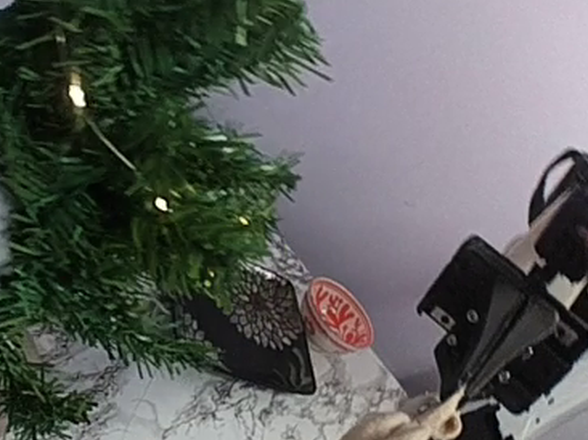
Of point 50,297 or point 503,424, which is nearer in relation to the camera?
point 50,297

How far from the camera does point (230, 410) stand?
532 mm

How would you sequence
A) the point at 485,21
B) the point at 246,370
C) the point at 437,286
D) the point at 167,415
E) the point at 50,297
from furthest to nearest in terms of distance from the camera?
the point at 485,21
the point at 246,370
the point at 167,415
the point at 437,286
the point at 50,297

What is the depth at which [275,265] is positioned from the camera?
80.3cm

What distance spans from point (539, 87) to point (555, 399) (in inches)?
17.33

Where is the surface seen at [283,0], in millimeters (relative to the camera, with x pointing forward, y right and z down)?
(207, -3, -88)

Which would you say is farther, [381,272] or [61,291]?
[381,272]

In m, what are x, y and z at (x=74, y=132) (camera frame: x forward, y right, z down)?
(0.193, -0.083, -0.034)

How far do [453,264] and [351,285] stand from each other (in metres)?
0.600

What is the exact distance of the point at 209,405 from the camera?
518mm

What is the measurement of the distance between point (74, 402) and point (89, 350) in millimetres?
259

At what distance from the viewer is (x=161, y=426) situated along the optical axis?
460mm

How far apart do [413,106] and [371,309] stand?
337 mm

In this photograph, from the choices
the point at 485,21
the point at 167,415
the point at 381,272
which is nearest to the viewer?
the point at 167,415

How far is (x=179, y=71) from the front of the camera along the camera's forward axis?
0.209 m

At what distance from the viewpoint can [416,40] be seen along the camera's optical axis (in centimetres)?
82.0

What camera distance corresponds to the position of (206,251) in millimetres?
202

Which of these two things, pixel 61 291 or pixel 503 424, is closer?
pixel 61 291

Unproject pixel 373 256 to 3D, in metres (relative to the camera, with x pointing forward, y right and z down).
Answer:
(0.890, 0.132, 0.059)

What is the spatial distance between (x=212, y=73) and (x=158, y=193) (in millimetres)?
56

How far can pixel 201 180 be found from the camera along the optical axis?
246 millimetres

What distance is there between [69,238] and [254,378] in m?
0.419

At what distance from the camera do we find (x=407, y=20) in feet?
2.700
